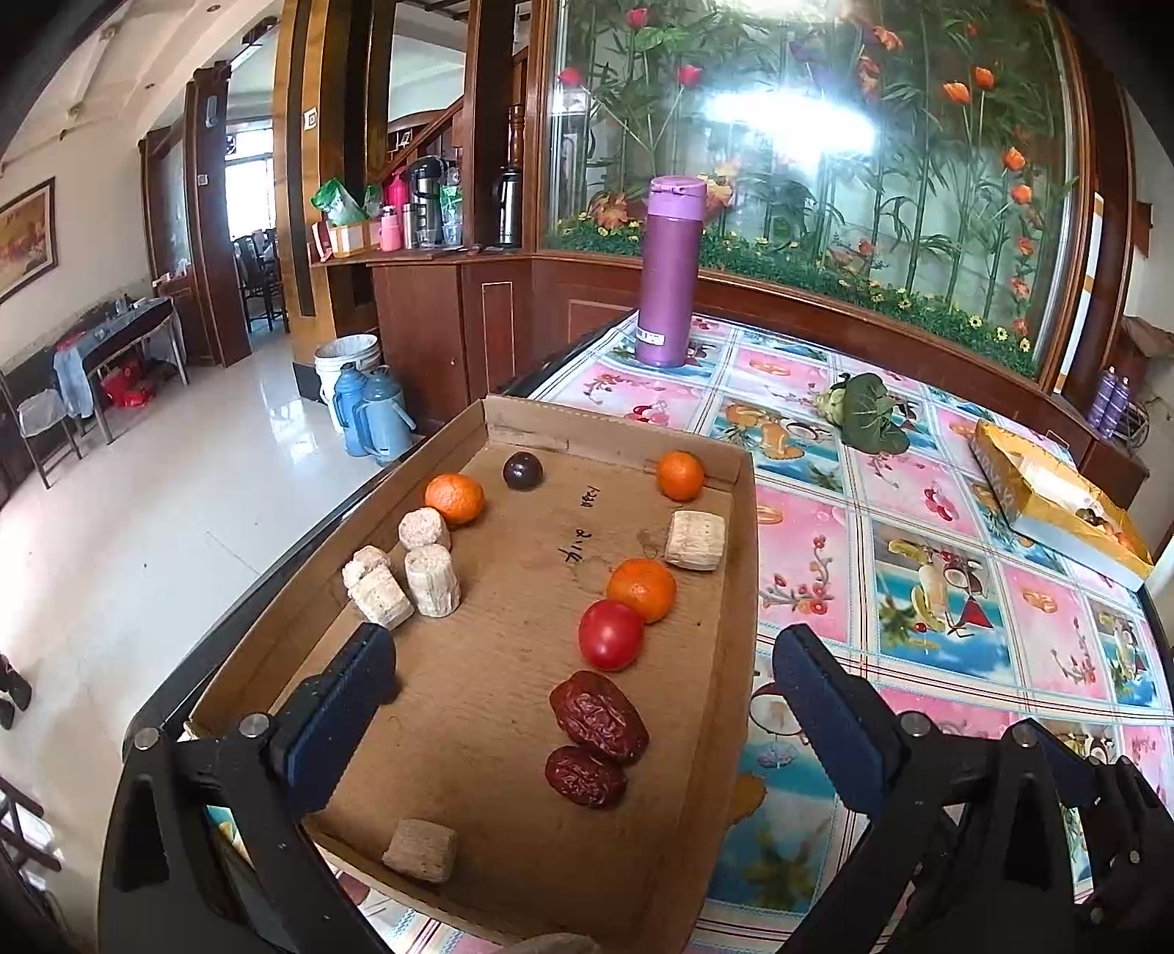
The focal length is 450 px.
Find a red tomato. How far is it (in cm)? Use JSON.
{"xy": [609, 627], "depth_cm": 18.8}
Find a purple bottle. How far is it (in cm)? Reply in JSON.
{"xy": [674, 227], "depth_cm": 40.1}
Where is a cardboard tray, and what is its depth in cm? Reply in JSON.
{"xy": [458, 750], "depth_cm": 16.1}
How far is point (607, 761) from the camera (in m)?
0.15
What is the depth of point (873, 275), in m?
1.03
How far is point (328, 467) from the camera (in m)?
1.57
